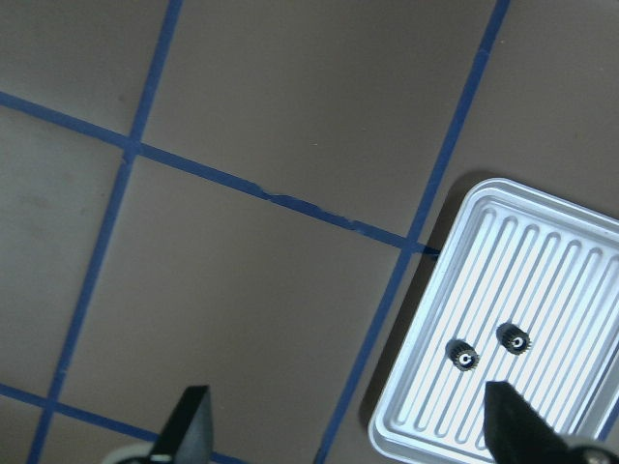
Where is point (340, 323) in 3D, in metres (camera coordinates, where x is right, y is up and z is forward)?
(0.025, -0.078, 0.386)

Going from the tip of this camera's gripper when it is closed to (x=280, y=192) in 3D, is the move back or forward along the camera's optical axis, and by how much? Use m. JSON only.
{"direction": "forward", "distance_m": 0.207}

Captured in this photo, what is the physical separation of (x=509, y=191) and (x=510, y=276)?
0.073 metres

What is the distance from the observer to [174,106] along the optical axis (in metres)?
0.354

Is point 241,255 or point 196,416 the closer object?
point 196,416

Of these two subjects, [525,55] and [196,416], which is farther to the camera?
[525,55]

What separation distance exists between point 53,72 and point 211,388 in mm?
288

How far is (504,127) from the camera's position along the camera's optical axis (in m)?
0.362

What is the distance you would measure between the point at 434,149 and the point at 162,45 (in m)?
0.228

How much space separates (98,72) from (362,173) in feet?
0.725

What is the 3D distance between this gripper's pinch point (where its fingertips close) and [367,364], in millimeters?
243

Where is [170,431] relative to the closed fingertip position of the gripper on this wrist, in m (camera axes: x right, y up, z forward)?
(-0.048, 0.006, -0.043)

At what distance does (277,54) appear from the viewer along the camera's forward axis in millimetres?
349

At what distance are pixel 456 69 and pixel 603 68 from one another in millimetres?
118

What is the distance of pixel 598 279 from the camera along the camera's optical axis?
384 mm

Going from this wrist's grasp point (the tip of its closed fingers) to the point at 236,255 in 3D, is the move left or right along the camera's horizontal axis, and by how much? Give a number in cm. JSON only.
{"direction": "left", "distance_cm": 7.4}

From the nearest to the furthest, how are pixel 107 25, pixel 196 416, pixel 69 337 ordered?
pixel 196 416
pixel 107 25
pixel 69 337

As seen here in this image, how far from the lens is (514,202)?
370 mm

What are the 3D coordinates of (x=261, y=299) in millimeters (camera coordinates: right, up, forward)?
(-42, -57, 382)

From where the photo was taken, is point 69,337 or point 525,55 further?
point 69,337

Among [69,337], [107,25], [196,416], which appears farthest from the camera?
[69,337]

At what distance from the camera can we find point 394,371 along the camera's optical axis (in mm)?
389

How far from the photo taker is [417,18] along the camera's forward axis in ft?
1.139

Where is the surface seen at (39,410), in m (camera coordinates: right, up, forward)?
(-0.240, -0.158, 0.395)

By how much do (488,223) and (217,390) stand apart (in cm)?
27.3

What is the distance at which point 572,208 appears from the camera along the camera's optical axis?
1.218 feet

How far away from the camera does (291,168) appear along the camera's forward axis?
1.194 ft
